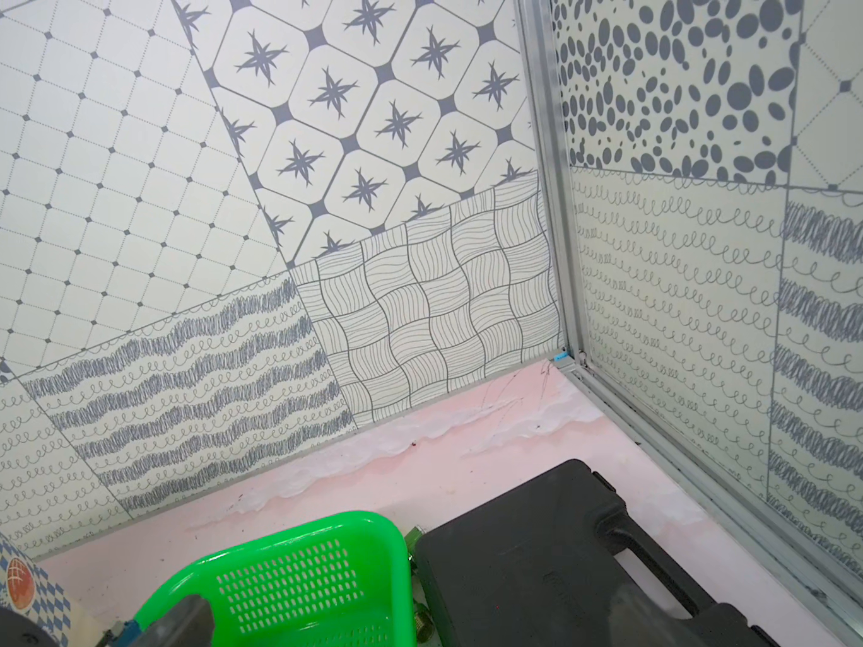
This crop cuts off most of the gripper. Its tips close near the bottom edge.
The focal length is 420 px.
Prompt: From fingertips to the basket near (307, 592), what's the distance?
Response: Around 37.6 cm, I'd say.

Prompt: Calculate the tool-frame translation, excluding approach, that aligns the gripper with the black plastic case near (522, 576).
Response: Shift 9.1 cm to the right and 20.0 cm down.

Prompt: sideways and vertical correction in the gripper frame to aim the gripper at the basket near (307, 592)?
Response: Aligning the claw with the basket near (307, 592) in gripper coordinates takes 9.9 cm to the left and 28.6 cm down.

